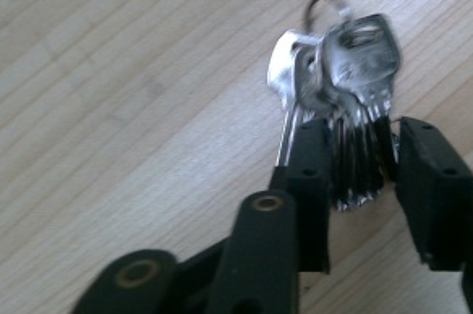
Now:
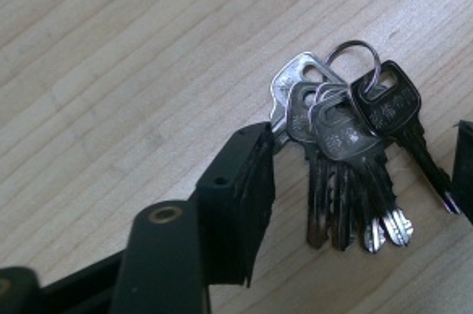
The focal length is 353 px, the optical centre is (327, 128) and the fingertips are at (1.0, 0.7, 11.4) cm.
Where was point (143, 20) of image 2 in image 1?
out of view
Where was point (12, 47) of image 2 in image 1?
out of view
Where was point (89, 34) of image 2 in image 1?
out of view
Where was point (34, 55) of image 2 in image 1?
[26, 3]
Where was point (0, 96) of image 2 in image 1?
out of view
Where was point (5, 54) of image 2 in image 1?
out of view
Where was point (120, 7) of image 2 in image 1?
out of view
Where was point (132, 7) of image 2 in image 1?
out of view
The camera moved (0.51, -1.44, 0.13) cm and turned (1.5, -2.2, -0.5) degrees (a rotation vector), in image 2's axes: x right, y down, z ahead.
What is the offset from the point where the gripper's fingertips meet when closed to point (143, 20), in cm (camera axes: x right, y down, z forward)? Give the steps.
Match in image 1: out of view, so can't triangulate
Depth by eye ≈ 11.9 cm
Right of the camera = (x - centre x) * depth / focal length = (143 - 327) * 11.9 / 353 = -6.2 cm
Down from the camera = (y - centre y) * depth / focal length = (20 - 128) * 11.9 / 353 = -3.6 cm
Offset = (right, down, depth) - fingertips = (-6.2, -3.6, 11.9) - (1.0, 0.7, 11.4) = (-7.2, -4.3, 0.5) cm
Would the fingertips close on that exact spot? no
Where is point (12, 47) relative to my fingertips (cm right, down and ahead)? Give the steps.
Match in image 1: out of view, so can't triangulate
Depth by eye ≈ 12.0 cm
Right of the camera = (x - centre x) * depth / focal length = (12 - 327) * 12.0 / 353 = -10.7 cm
Down from the camera = (y - centre y) * depth / focal length = (47 - 128) * 12.0 / 353 = -2.8 cm
Offset = (right, down, depth) - fingertips = (-10.7, -2.8, 12.0) - (1.0, 0.7, 11.4) = (-11.7, -3.5, 0.6) cm
Would the fingertips close on that exact spot? no
